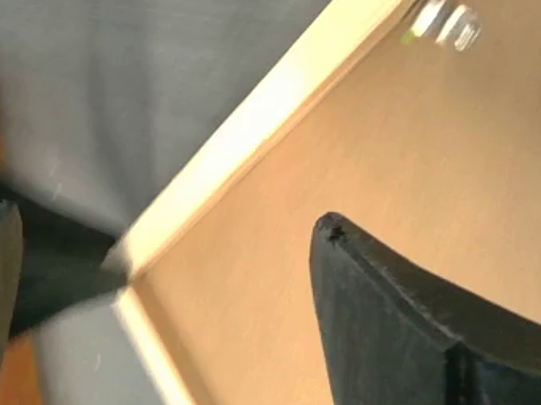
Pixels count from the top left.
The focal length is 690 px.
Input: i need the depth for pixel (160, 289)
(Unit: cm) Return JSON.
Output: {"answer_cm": 30.8}
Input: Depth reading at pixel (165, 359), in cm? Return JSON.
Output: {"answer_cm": 30.5}
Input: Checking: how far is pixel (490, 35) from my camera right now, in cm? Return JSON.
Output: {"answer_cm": 17.6}
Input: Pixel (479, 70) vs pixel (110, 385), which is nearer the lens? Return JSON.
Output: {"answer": "pixel (479, 70)"}
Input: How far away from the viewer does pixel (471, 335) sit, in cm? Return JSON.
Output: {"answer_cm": 8.5}
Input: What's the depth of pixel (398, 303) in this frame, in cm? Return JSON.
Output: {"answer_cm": 9.7}
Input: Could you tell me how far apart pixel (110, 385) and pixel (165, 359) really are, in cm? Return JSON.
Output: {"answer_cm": 10.5}
